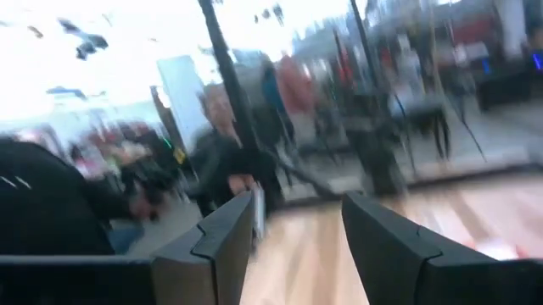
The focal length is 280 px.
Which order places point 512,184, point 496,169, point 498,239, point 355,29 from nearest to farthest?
point 498,239
point 512,184
point 496,169
point 355,29

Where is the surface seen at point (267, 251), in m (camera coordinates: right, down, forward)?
(-0.013, 0.251, 0.708)

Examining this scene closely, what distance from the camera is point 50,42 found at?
10.381 ft

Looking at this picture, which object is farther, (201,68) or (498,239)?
(201,68)

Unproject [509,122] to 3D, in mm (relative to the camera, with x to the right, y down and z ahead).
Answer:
(2489, -335, 2860)

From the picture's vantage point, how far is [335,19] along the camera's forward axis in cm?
289.7

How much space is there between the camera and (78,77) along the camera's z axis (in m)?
3.24

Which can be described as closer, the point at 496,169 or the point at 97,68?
the point at 496,169

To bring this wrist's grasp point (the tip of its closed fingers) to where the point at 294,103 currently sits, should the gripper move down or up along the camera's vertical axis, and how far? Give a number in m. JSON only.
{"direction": "up", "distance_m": 0.573}

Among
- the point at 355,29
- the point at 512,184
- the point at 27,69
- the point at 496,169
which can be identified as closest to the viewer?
the point at 512,184

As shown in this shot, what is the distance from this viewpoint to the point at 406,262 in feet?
0.20

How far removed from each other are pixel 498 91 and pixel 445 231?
3.17 meters

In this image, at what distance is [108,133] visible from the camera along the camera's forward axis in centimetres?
328.9

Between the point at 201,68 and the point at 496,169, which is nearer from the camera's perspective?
the point at 496,169

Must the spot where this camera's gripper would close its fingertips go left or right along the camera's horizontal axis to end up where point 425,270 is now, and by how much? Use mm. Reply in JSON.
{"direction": "right", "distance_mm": 21}

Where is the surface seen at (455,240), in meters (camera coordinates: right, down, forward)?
(0.362, 0.171, 0.540)

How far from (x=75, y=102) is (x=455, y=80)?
4312 millimetres

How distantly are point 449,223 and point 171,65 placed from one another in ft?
9.88

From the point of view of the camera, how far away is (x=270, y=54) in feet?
9.83

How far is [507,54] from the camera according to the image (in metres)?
2.83

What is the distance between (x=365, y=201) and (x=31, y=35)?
435.0cm

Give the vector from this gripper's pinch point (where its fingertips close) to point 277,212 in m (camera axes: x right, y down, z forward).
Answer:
(0.003, 0.173, 0.799)

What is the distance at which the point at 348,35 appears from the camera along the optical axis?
9.548 ft

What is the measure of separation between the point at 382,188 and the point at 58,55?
3909mm

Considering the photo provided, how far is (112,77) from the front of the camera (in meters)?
3.26

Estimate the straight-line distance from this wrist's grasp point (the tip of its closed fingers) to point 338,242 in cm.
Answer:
59.5

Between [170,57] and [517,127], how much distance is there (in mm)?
3741
